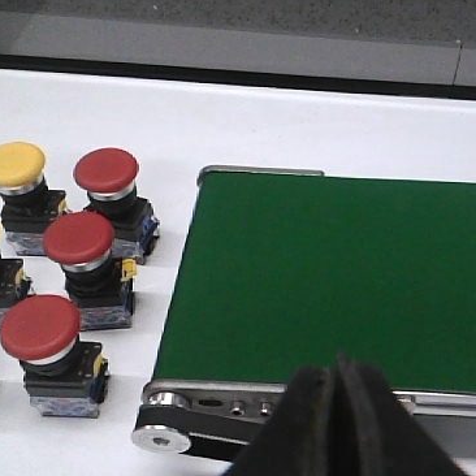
<question>Which way does the yellow-capped button at [13, 165] travel if it's shoved outward, away from the photo's middle, right or left?</question>
<answer>left</answer>
<question>After exchanging the two side halves of this picture, would the right half contain the red-capped button at [39, 328]?</question>
<answer>yes</answer>
